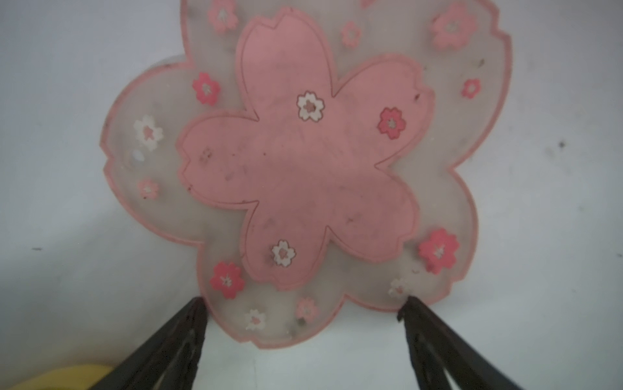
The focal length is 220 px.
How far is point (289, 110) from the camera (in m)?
0.08
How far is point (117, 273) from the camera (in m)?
0.09
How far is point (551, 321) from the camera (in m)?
0.10
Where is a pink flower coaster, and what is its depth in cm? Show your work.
Pixel: (286, 150)
Opposite edges: (105, 173), (456, 173)
Size in the image = 456 - 105 = 351 px
True size ~ 14.2 cm
Distance from the camera = focal length * true size / size in the image = 220 * 14.2 / 351 = 8.9 cm
